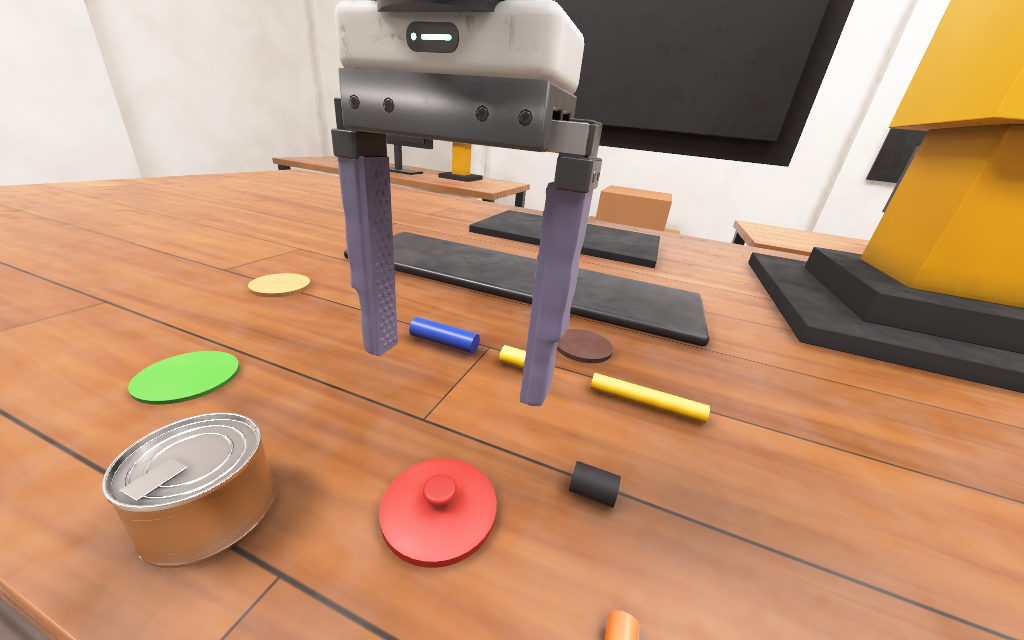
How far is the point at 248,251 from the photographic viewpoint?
0.653 meters

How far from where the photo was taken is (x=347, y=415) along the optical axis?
323 mm

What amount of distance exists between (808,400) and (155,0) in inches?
158.38

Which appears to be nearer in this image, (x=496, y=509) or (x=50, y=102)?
(x=496, y=509)

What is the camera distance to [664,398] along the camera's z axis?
0.361 m

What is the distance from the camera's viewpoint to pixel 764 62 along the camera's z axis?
665mm

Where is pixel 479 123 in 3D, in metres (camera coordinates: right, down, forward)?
(-0.011, -0.066, 0.125)

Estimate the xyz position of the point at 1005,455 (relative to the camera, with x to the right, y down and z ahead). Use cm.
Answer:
(47.3, 13.0, 36.0)

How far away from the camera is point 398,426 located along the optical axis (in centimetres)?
31.7

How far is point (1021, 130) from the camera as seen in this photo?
1.550ft

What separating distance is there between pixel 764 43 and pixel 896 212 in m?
0.373

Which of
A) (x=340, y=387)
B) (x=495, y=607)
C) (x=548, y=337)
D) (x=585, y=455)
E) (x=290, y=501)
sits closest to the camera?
(x=548, y=337)

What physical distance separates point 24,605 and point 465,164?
9.163ft

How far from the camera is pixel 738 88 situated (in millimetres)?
692

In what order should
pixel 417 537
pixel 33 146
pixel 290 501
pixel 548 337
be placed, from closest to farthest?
pixel 548 337 < pixel 417 537 < pixel 290 501 < pixel 33 146

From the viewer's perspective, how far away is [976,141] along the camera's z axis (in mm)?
519

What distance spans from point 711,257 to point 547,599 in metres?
0.914

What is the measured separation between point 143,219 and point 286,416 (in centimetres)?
76.5

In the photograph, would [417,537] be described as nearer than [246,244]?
Yes

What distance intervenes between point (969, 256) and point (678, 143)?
0.478 metres

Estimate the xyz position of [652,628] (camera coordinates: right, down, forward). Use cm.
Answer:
(7.6, 16.6, 20.2)

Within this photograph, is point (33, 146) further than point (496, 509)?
Yes

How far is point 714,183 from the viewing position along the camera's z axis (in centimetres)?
281.7
